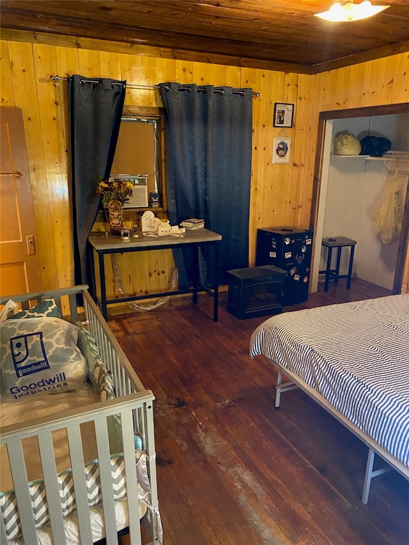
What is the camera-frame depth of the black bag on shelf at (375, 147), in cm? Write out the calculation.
Edges: (360, 146), (391, 146)
Real size across the view: about 36.4 cm
Size in the image = 391 - 360 = 31 px
Focal length: about 390 px
Distance = focal length * real size / size in the image = 390 * 36.4 / 31 = 457.9 cm
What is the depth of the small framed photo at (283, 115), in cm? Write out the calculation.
Edges: (283, 103), (283, 128)
Real size across the view: about 28.2 cm
Size in the image = 128 - 103 = 25 px
Distance = focal length * real size / size in the image = 390 * 28.2 / 25 = 439.9 cm
